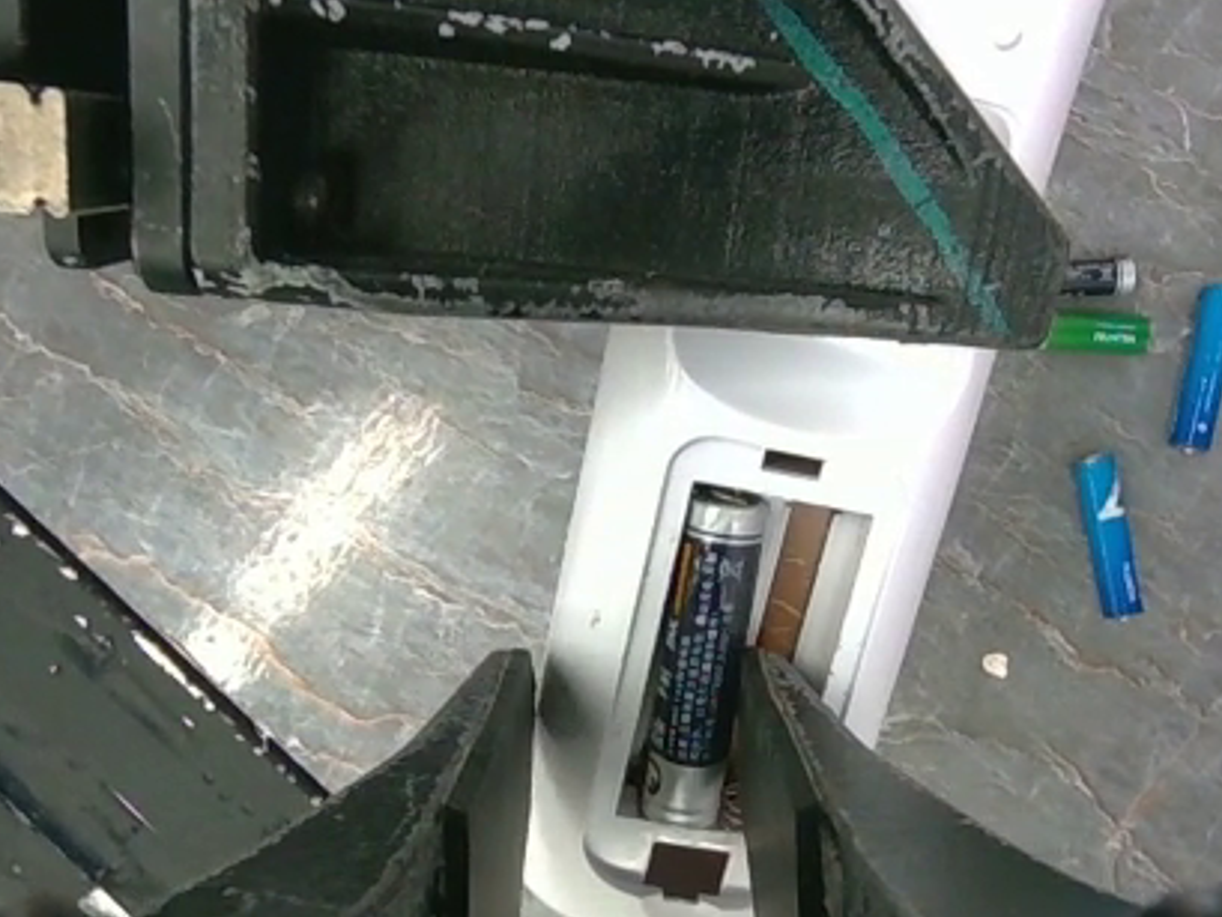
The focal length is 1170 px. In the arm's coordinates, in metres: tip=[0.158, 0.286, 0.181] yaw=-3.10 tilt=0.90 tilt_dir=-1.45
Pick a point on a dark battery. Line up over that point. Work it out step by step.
Dark battery: pixel (721, 551)
Going straight down, the gripper lands at: (628, 679)
Gap right in the image ≈ 0.012 m
Gap up in the image ≈ 0.017 m
Image right, in the arm's axes = (cos(yaw), sin(yaw)) = (cos(-3.10), sin(-3.10)) = (-0.999, -0.042)
Image up, in the arm's axes = (-sin(yaw), cos(yaw)) = (0.042, -0.999)
Move = gap right × image right + gap up × image up = 0.012 × (-0.999, -0.042) + 0.017 × (0.042, -0.999) = (-0.011, -0.017) m
New position = tip + move = (0.158, 0.286) + (-0.011, -0.017) = (0.147, 0.269) m
Length of the move = √((-0.011)² + (-0.017)²) = 0.02025 m
Lined up before the move (within 0.02 m)? 0.02025 ≥ 0.02, so no
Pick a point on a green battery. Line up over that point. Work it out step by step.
Green battery: pixel (1106, 333)
Going straight down, the gripper lands at: (628, 679)
Gap right in the image ≈ 0.108 m
Gap up in the image ≈ 0.074 m
Image right, in the arm's axes = (cos(yaw), sin(yaw)) = (cos(-3.10), sin(-3.10)) = (-0.999, -0.042)
Image up, in the arm's axes = (-sin(yaw), cos(yaw)) = (0.042, -0.999)
Move = gap right × image right + gap up × image up = 0.108 × (-0.999, -0.042) + 0.074 × (0.042, -0.999) = (-0.105, -0.078) m
New position = tip + move = (0.158, 0.286) + (-0.105, -0.078) = (0.053, 0.208) m
Length of the move = √((-0.105)² + (-0.078)²) = 0.131 m
Lined up before the move (within 0.02 m)? 0.131 ≥ 0.02, so no
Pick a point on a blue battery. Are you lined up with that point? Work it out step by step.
Blue battery: pixel (1220, 312)
Going straight down, the gripper lands at: (628, 679)
Gap right in the image ≈ 0.137 m
Gap up in the image ≈ 0.078 m
Image right, in the arm's axes = (cos(yaw), sin(yaw)) = (cos(-3.10), sin(-3.10)) = (-0.999, -0.042)
Image up, in the arm's axes = (-sin(yaw), cos(yaw)) = (0.042, -0.999)
Move = gap right × image right + gap up × image up = 0.137 × (-0.999, -0.042) + 0.078 × (0.042, -0.999) = (-0.134, -0.084) m
New position = tip + move = (0.158, 0.286) + (-0.134, -0.084) = (0.024, 0.202) m
Length of the move = √((-0.134)² + (-0.084)²) = 0.158 m
Lined up (within 0.02 m)? 0.158 ≥ 0.02, so no
